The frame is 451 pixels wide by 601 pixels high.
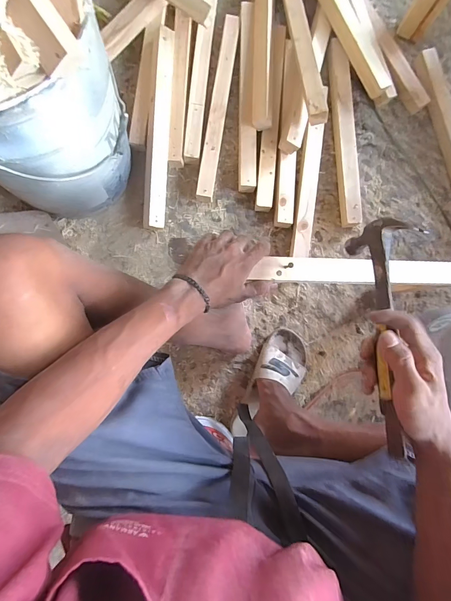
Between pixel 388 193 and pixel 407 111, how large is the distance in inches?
8.50

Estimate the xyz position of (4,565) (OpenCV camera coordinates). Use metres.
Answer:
(-0.133, 0.159, 0.193)

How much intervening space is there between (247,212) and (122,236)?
290 millimetres

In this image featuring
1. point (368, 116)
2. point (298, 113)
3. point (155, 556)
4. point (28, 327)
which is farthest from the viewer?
point (368, 116)

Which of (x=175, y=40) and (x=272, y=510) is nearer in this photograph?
(x=272, y=510)

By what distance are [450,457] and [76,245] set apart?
2.385 ft

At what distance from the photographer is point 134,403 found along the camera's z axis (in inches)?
14.94

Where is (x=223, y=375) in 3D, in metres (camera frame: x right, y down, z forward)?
(-0.005, 0.166, 0.716)

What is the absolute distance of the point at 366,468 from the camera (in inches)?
16.62

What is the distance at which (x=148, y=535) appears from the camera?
0.276m

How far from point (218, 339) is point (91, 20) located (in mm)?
490

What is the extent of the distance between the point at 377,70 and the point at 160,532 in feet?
3.075

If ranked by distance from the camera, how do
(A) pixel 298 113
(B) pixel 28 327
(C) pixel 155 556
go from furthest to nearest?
(A) pixel 298 113 → (B) pixel 28 327 → (C) pixel 155 556

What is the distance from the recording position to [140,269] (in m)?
0.726

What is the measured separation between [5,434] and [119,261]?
51.1 centimetres

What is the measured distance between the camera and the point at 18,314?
12.71 inches

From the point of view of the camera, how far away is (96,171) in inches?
22.88

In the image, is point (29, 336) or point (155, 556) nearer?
point (155, 556)

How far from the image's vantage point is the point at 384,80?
72.2cm

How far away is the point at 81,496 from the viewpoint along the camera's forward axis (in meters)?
0.364

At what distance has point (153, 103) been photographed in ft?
2.312

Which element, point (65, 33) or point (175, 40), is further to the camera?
point (175, 40)

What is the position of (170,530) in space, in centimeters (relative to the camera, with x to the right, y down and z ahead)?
(-5.0, 20.9, 29.3)
